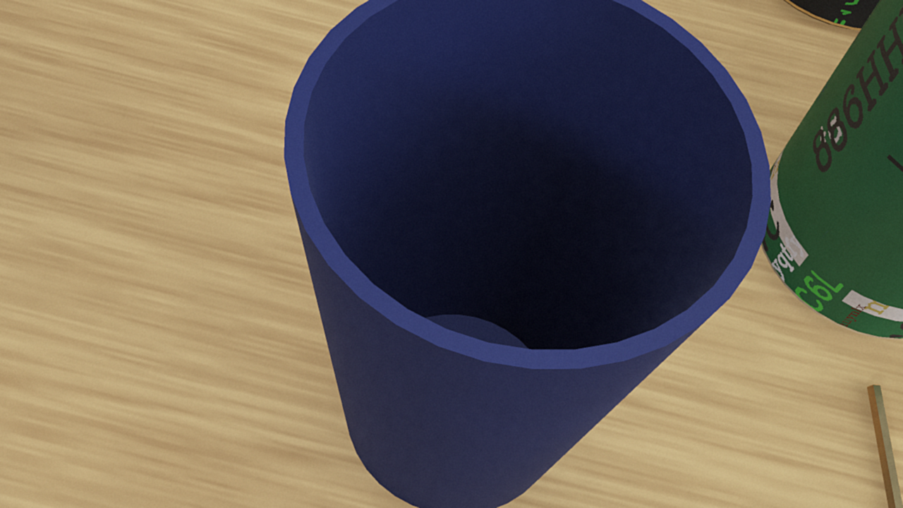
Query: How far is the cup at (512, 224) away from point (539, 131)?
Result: about 3.2 cm
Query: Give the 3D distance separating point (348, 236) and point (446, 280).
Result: about 5.1 cm
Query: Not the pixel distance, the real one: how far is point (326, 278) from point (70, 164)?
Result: about 15.7 cm
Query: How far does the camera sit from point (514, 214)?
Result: about 23.7 cm
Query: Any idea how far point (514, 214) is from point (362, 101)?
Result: about 5.9 cm
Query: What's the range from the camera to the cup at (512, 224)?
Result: about 24.0 cm
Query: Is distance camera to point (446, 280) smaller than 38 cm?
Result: yes
